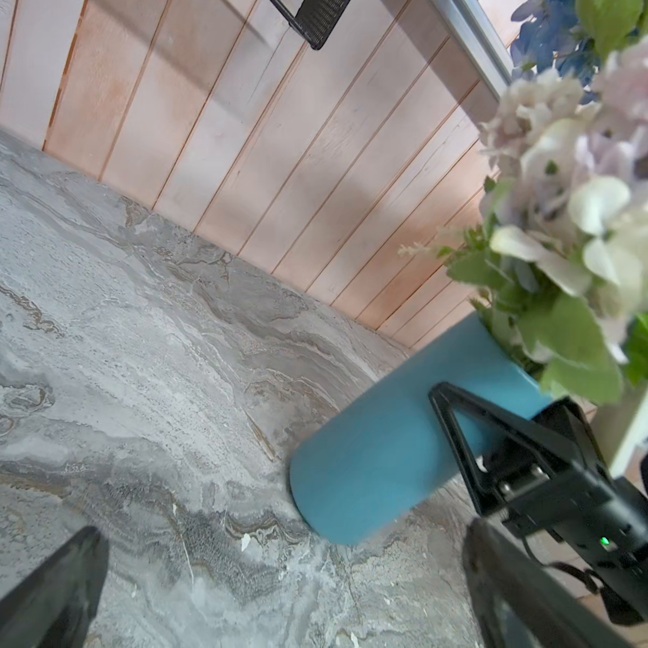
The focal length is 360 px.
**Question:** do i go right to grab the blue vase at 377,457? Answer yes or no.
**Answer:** yes

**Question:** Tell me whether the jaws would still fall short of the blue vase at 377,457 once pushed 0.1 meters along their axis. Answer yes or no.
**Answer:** yes

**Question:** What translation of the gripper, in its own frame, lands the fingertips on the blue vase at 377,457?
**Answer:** right 0.077 meters; down 0.119 meters; forward 0.150 meters

